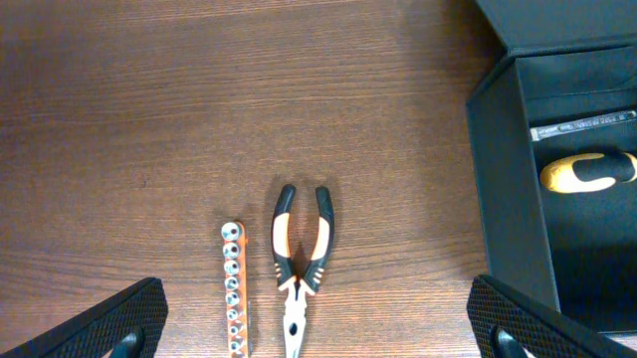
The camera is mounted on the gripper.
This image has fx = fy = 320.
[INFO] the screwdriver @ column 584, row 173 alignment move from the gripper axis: right: 21cm, then down: 3cm
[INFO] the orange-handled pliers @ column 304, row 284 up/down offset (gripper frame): down: 12cm
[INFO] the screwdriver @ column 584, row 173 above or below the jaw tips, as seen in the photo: above
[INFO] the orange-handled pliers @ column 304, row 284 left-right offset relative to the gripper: left: 1cm
